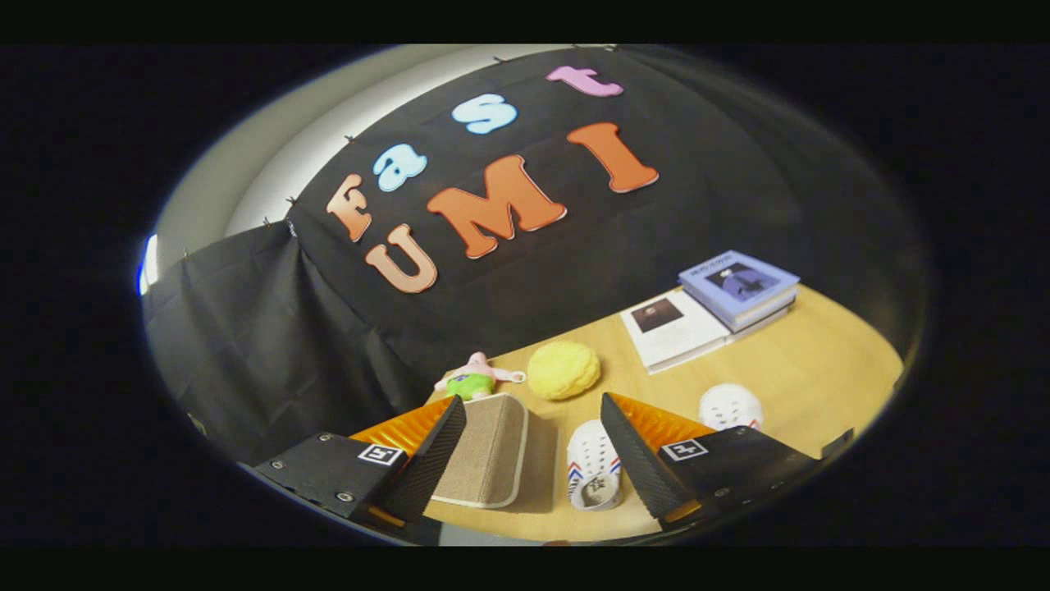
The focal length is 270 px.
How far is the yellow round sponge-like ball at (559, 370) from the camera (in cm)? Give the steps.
Physical size ~ 15.0 cm
Edge pixels: (527, 370), (600, 370)
Size in the image = 600 - 527 = 73 px
Depth = focal length * physical size / size in the image = 270 * 15.0 / 73 = 55.5 cm
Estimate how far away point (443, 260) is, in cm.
84.7
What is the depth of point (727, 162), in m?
0.541
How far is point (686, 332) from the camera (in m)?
0.497
